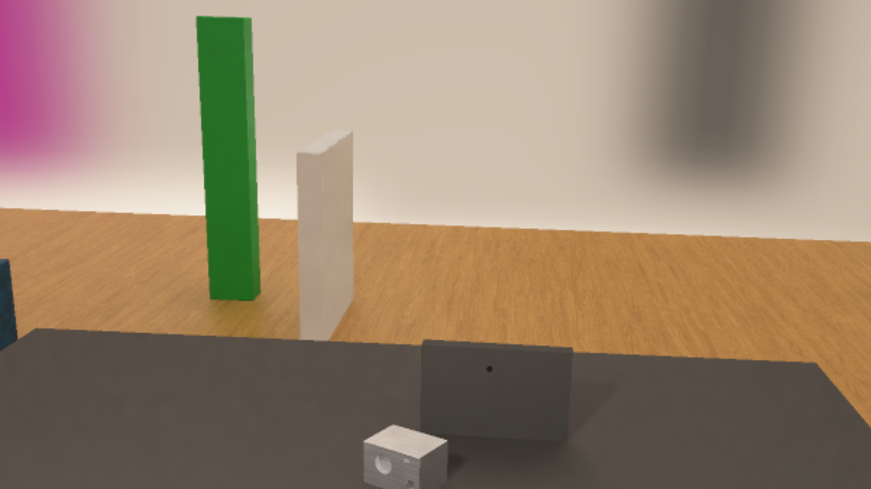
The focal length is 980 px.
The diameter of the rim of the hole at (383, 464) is 2.1 cm.
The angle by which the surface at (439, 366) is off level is 90°.
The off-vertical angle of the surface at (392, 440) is 89°.
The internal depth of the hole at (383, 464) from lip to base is 0.7 cm.
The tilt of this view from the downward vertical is 77°.
